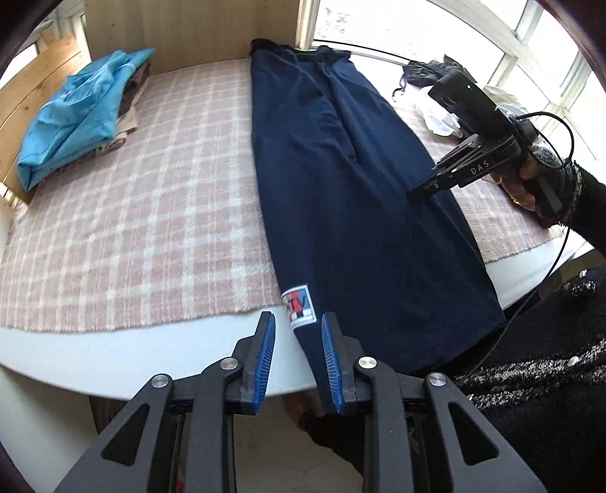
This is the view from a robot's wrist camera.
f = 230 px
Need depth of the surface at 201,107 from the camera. Roughly 29.4 centimeters
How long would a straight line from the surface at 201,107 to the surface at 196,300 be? Roughly 30.8 centimeters
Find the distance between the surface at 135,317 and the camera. Roughly 16.9 centimeters
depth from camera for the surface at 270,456 Roughly 69.9 centimeters
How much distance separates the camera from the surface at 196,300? Roughly 18.4 centimeters
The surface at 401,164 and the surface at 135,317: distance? Roughly 35.3 centimeters
